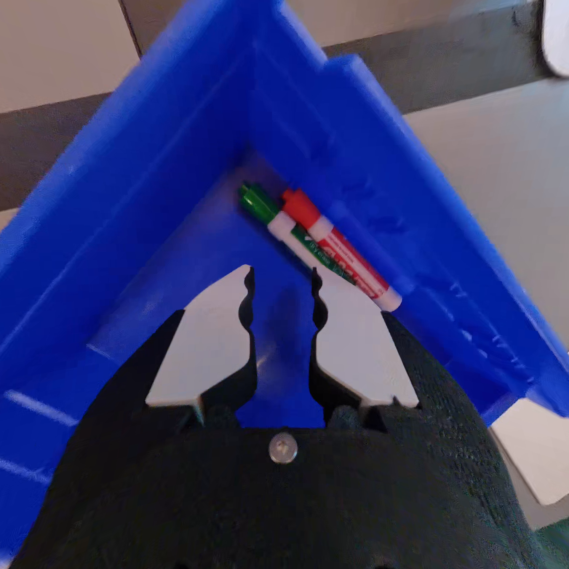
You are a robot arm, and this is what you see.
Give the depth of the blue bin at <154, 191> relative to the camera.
It's about 0.102 m away.
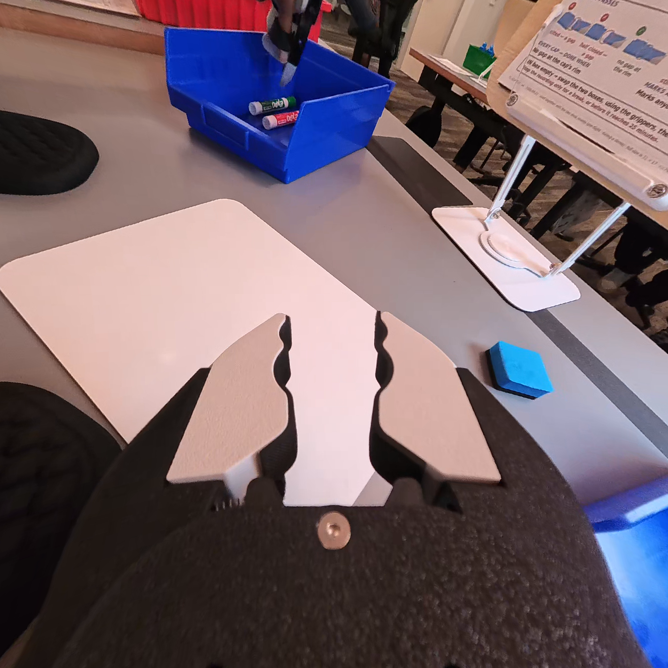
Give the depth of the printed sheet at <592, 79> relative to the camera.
It's about 0.294 m away.
